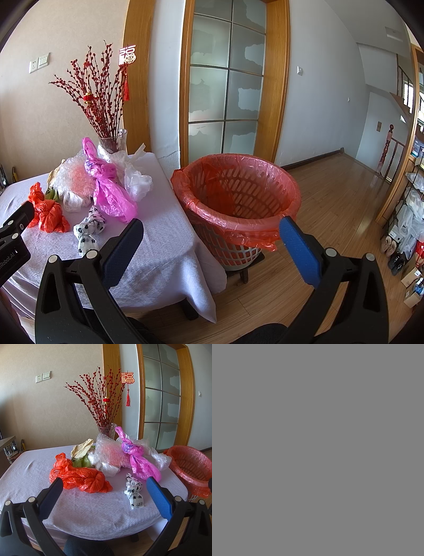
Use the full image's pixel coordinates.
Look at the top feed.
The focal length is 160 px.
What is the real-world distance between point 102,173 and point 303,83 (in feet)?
6.356

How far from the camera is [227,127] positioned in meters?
1.584

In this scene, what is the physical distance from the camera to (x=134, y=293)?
179 millimetres

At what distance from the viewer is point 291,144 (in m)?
1.742

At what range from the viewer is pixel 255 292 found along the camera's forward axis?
0.696 m

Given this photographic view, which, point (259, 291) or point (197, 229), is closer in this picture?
point (197, 229)

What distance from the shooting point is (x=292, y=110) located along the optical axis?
150.7cm

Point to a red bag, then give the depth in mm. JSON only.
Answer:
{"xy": [235, 195], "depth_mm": 537}

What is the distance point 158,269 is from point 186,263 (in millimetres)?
43

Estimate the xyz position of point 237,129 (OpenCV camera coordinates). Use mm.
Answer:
(269, -438, 1654)

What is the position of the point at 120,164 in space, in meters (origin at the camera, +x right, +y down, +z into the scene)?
(-0.175, -0.014, 0.280)

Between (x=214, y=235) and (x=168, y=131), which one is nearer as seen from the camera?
(x=214, y=235)

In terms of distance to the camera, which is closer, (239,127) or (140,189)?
(140,189)

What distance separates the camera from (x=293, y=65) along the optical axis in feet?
4.031

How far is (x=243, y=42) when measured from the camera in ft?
3.875

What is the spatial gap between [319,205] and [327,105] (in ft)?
4.988

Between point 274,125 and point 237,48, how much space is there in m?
0.864

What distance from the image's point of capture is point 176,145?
1.101 metres
